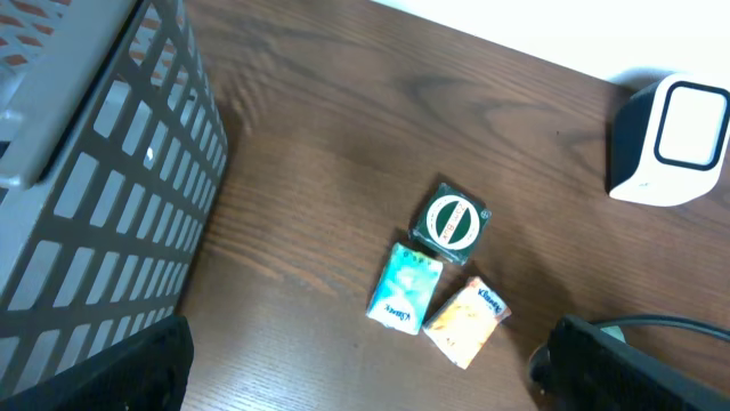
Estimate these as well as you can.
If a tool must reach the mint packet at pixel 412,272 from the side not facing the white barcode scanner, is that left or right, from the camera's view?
left
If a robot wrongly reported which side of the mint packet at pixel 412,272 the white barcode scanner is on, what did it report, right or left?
left
